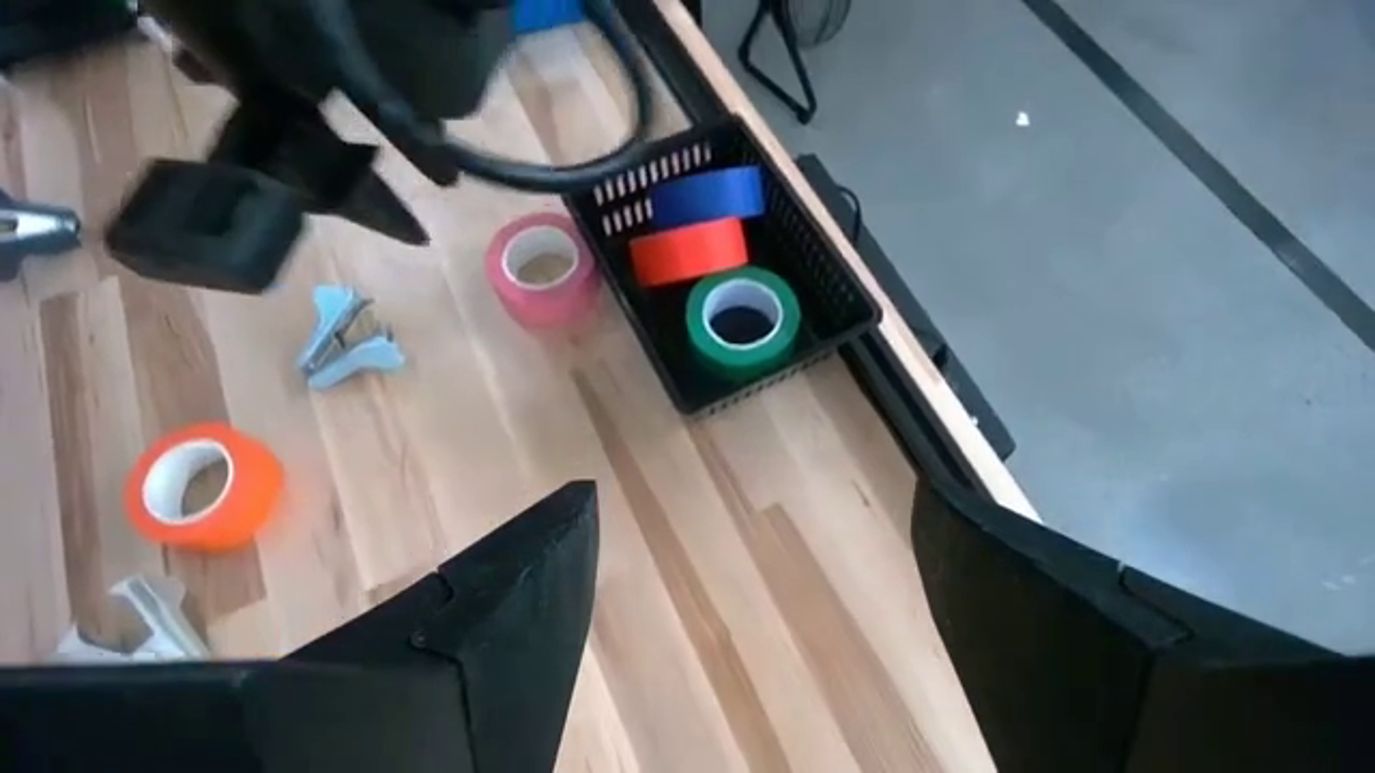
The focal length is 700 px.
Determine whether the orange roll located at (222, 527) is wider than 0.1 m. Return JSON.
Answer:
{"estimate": false}
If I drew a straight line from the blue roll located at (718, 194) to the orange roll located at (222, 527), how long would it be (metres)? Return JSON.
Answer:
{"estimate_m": 0.294}
